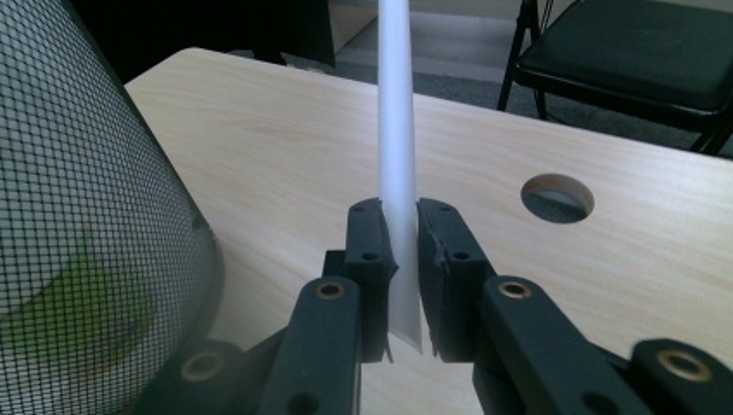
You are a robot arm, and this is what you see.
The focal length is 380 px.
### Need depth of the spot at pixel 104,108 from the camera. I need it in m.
I'd say 0.180 metres.

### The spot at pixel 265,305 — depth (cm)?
About 25.8 centimetres from the camera.

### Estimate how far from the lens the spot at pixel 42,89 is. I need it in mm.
About 150 millimetres.

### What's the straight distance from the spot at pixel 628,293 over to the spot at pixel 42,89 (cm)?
Approximately 31.5 centimetres.

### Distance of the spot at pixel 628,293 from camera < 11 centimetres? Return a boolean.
False

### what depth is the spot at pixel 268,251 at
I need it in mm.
Maybe 289 millimetres.

